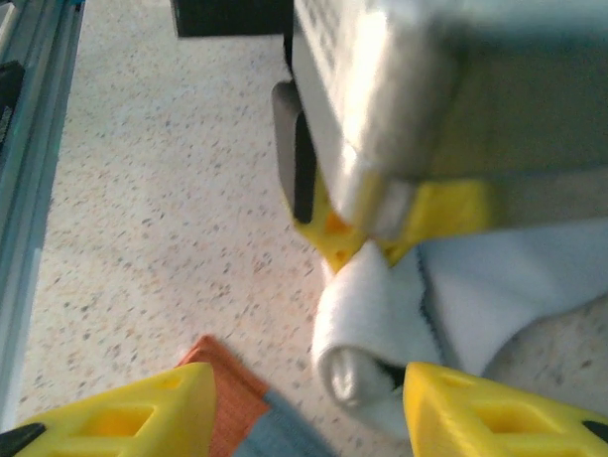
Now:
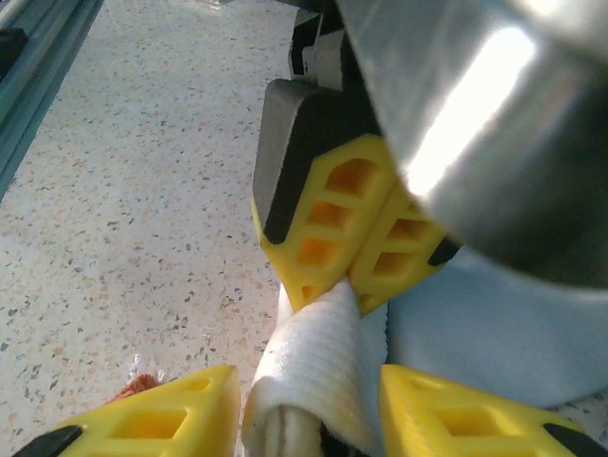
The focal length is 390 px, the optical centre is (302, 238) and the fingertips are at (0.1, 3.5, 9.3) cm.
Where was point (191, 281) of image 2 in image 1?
[226, 255]
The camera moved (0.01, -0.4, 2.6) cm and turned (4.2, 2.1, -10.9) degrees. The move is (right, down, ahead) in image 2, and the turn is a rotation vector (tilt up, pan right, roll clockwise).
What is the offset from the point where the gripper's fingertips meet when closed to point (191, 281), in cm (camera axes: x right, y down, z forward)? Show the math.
Match in image 1: (226, 255)
Lens distortion: small
With the camera's turn undone = (226, 255) rotated by (-4.2, -2.1, 10.9) degrees = (206, 268)
Disparity in x = 206 - 191 = 15 px
Pixels from centre = 206 - 302 = -96 px
Depth = (focal length * move right - pixels from centre * move ahead) / disparity = (390 * 0.01 - (-96) * 2.6) / 15 = (3.9 - (-249.6)) / 15 = 253.5 / 15 = 16.9 cm
Right of the camera = (x - centre x) * depth / focal length = (191 - 302) * 16.9 / 390 = -4.8 cm
Down from the camera = (y - centre y) * depth / focal length = (281 - 238) * 16.9 / 390 = 1.9 cm
From the fingertips = (right, down, depth) - fingertips = (-4.8, 1.9, 16.9) - (0.1, 3.5, 9.3) = (-4.9, -1.6, 7.6) cm
Between the fingers? no
